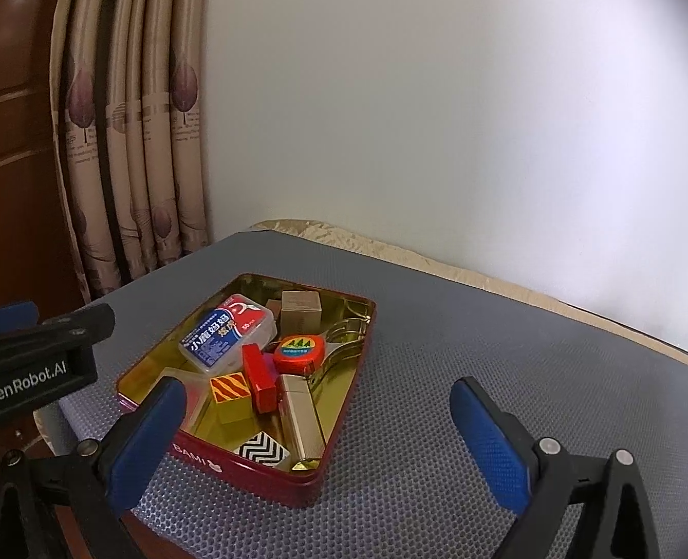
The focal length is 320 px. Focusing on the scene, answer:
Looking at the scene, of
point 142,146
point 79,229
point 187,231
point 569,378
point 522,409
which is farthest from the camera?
point 187,231

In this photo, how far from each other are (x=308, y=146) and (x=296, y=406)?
55.2 cm

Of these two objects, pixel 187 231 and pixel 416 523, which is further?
pixel 187 231

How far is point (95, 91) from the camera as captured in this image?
0.449 metres

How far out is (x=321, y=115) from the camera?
1.922 ft

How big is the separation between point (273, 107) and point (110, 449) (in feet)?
2.355

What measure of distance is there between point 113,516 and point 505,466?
97 millimetres

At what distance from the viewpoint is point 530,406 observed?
0.927 ft

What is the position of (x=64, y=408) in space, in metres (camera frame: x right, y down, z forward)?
(-0.288, 0.134, 0.210)

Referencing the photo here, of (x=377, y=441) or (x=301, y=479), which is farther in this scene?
(x=377, y=441)

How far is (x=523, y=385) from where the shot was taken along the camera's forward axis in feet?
1.025

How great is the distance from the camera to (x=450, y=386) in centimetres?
31.0

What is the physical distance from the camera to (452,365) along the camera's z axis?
34.0 centimetres

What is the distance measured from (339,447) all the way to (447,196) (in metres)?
0.467

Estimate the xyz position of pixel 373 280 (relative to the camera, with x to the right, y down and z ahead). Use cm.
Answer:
(4.7, 0.2, 50.7)

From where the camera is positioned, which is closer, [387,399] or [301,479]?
[301,479]

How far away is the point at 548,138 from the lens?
1.362ft

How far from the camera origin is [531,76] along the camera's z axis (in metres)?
0.379

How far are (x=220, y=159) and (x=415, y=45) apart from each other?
559mm

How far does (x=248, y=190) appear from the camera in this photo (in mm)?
749

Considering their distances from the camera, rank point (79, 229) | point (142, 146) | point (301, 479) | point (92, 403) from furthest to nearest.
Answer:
point (142, 146) → point (79, 229) → point (92, 403) → point (301, 479)

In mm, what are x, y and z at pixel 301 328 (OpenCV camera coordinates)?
(-46, 53, 340)

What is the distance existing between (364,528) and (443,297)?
36.6 centimetres
